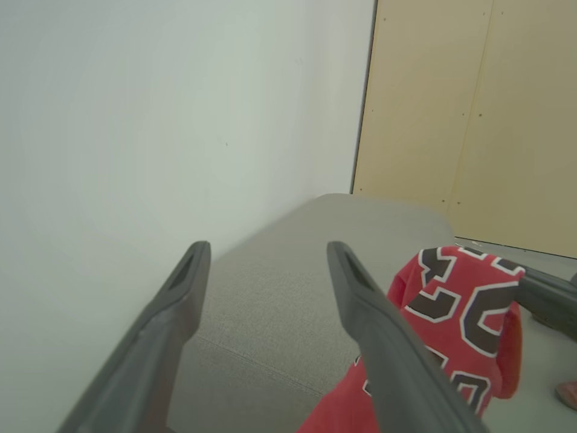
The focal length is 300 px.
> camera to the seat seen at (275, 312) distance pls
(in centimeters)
It's 49.5 cm away.
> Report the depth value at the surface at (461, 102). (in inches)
62.2 in from the camera.
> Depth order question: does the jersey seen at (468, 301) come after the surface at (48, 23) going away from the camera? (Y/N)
N
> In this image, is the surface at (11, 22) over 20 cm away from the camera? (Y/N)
Y
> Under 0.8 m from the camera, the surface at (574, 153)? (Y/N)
N
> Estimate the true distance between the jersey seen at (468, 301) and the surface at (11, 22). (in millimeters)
Looks like 527 mm.
